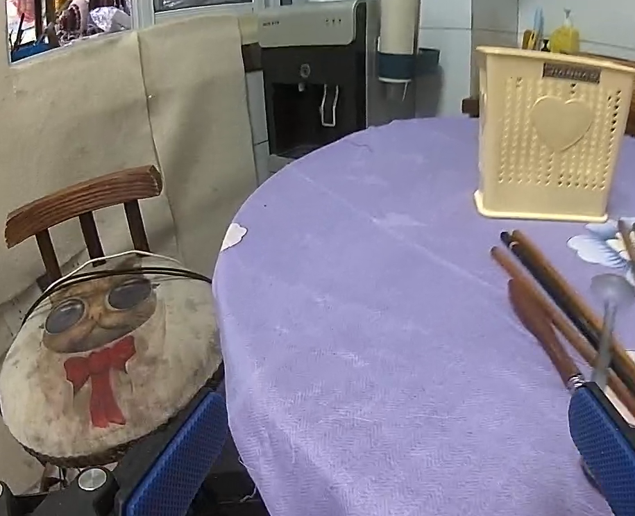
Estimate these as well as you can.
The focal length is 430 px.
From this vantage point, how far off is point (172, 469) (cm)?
8 centimeters
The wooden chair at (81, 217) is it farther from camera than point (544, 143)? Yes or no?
Yes
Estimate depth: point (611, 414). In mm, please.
77 millimeters
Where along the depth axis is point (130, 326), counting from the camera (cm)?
46 centimeters
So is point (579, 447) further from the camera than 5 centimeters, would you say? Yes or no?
Yes
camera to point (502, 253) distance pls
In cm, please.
31 centimeters
